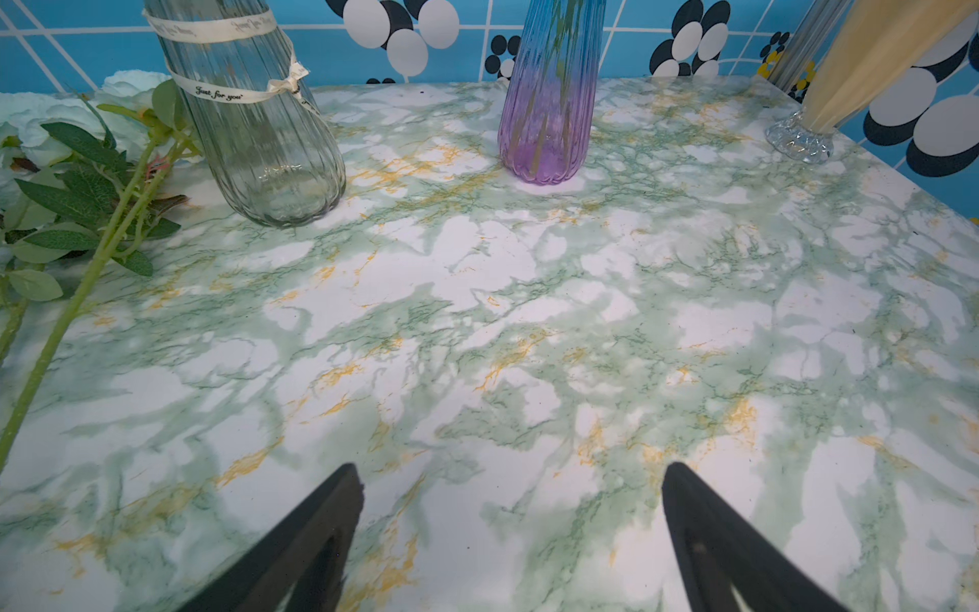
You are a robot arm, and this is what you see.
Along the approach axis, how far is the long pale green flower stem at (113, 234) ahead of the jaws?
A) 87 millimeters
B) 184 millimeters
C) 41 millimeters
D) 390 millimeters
B
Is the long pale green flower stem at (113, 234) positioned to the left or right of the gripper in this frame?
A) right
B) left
B
